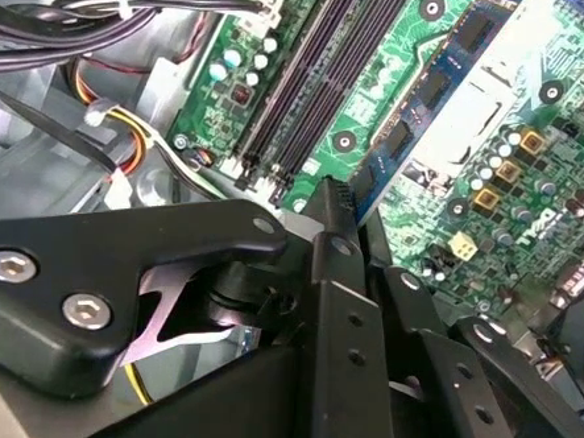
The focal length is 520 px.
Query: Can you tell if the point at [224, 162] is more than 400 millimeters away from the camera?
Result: No.
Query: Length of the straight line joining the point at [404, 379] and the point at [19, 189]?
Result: About 154 millimeters.
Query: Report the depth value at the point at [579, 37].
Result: About 249 millimeters.
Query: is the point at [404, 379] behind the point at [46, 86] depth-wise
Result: No.
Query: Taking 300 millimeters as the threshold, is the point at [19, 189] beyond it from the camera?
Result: No.
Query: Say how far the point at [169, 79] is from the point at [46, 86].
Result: About 63 millimeters.
